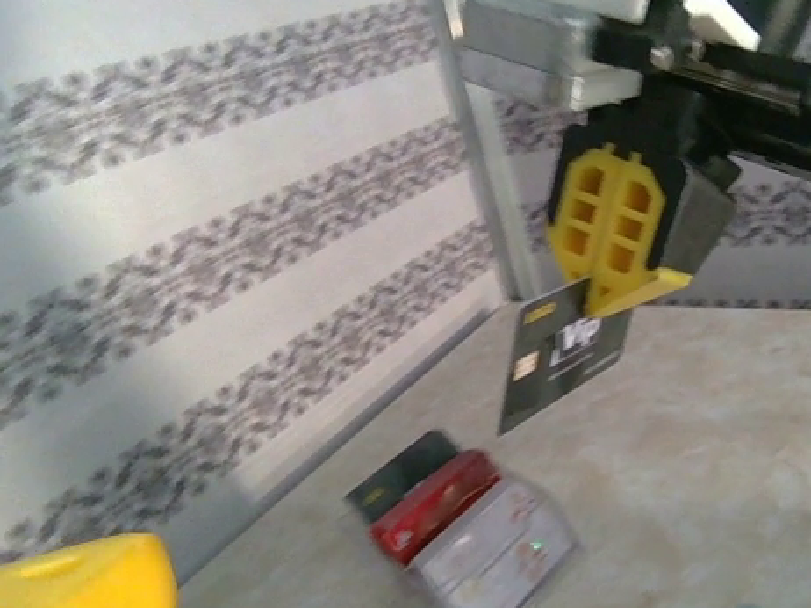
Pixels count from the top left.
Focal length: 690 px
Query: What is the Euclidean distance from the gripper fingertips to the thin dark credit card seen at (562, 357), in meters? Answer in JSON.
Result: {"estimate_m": 0.172}
